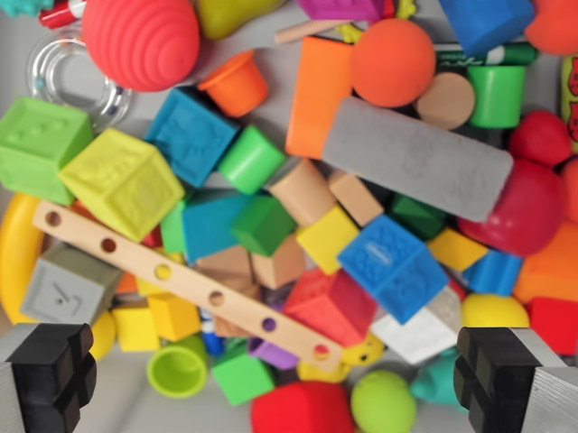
How long do you think the blue soft cube at pixel (386,259) is? Use inches. Leave out the unit.
Answer:
3.0
